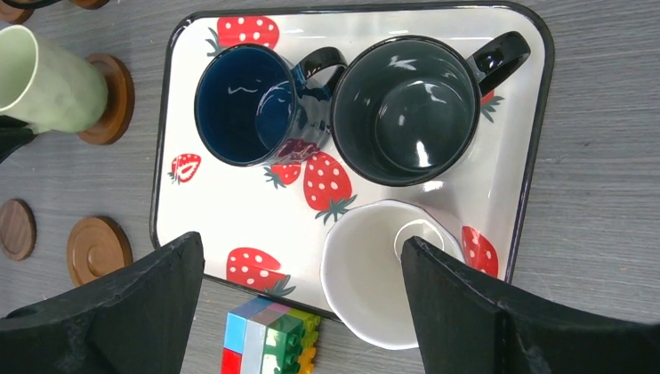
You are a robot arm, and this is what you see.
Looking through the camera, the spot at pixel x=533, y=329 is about 6 cm away.
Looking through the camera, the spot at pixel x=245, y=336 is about 31 cm away.
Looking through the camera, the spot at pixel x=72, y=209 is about 49 cm away.
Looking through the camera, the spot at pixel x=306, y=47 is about 35 cm away.
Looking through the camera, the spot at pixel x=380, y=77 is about 28 cm away.
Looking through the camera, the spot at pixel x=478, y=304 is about 8 cm away.
